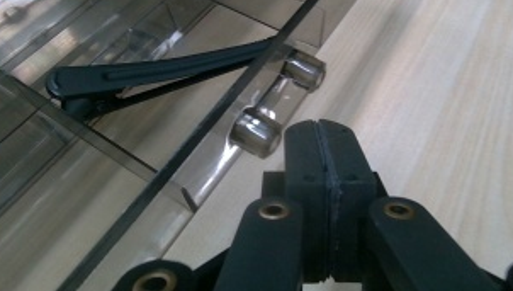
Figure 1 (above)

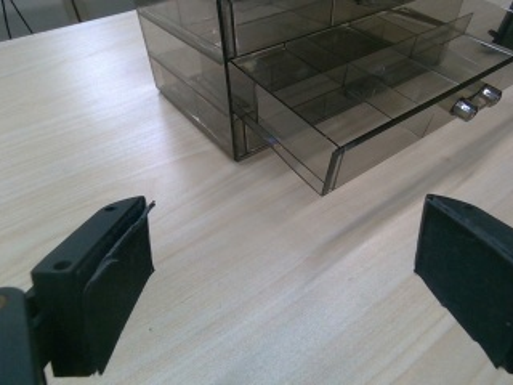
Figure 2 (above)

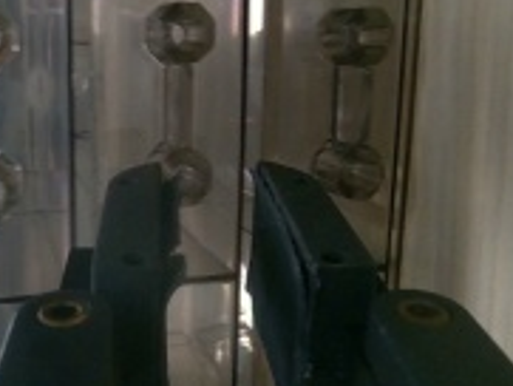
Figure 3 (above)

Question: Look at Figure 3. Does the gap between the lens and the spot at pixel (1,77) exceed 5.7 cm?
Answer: yes

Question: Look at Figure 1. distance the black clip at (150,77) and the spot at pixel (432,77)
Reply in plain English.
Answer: Straight-line distance, the black clip at (150,77) to the spot at pixel (432,77): 12 cm.

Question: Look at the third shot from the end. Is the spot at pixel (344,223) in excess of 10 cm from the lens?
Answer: no

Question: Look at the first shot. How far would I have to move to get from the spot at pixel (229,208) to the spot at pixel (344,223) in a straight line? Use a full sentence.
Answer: Measured in 3D, the distance from the spot at pixel (229,208) to the spot at pixel (344,223) is 7 cm.

